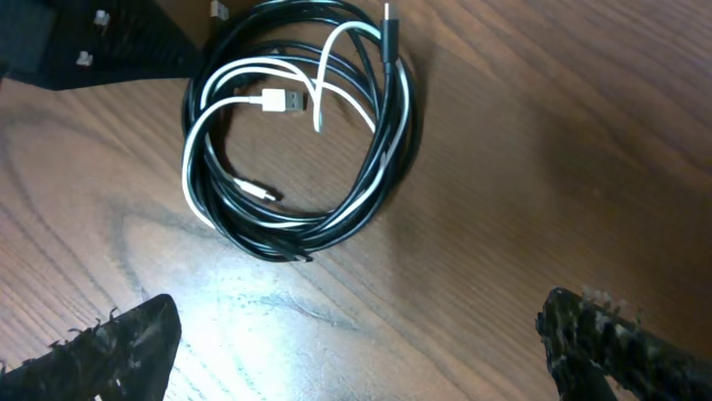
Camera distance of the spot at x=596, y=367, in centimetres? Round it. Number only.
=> 8
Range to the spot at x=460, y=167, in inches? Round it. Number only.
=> 9
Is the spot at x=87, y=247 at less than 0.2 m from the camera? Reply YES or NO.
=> NO
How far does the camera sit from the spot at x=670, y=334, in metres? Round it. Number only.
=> 0.21
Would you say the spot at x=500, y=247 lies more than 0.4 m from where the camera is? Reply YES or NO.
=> NO
